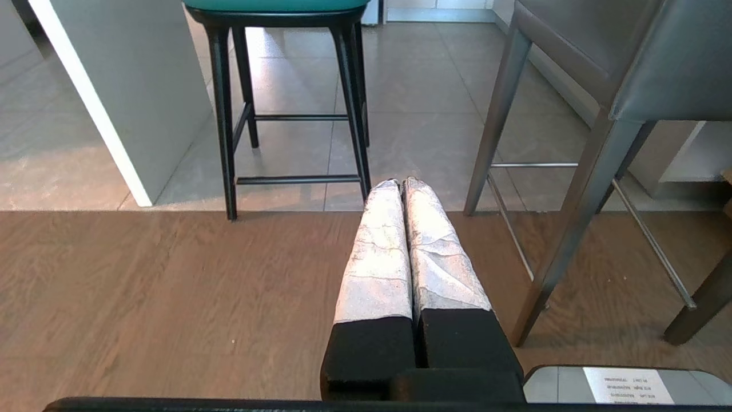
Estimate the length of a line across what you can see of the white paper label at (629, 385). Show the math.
Actual span ≈ 10.2 cm
Opposite edges: (590, 385), (665, 386)
Span in pixels = √((665 − 590)² + (386 − 385)²) = 75 px
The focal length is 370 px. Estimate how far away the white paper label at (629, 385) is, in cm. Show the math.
Distance from the camera = focal length × actual span ÷ span in pixels = 370 × 10.2 ÷ 75 = 50.3 cm
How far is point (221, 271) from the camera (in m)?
0.950
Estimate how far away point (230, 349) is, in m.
0.803
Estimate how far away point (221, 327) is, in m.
0.838
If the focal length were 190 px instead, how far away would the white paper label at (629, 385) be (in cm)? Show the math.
Distance from the camera = focal length × actual span ÷ span in pixels = 190 × 10.2 ÷ 75 = 25.8 cm
